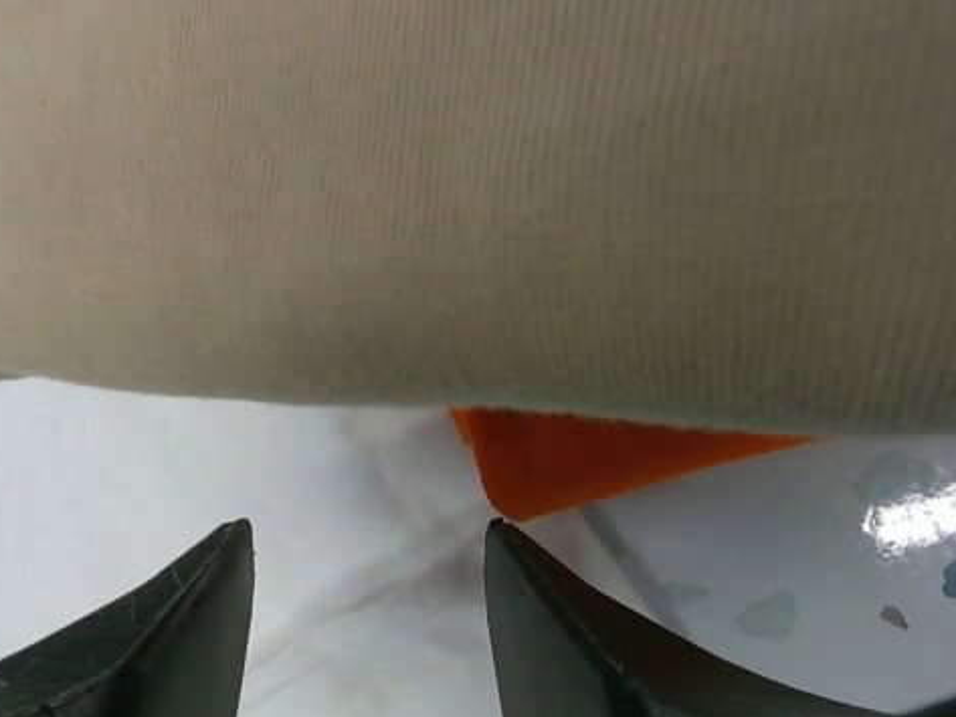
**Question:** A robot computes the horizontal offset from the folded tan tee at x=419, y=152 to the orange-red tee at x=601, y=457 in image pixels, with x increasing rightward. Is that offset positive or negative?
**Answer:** positive

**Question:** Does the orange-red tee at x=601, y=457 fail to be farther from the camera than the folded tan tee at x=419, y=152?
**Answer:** no

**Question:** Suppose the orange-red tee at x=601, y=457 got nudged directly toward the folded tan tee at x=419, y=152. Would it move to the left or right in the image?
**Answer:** left

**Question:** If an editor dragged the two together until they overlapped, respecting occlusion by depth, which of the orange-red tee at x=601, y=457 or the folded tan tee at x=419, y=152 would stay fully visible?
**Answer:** the folded tan tee

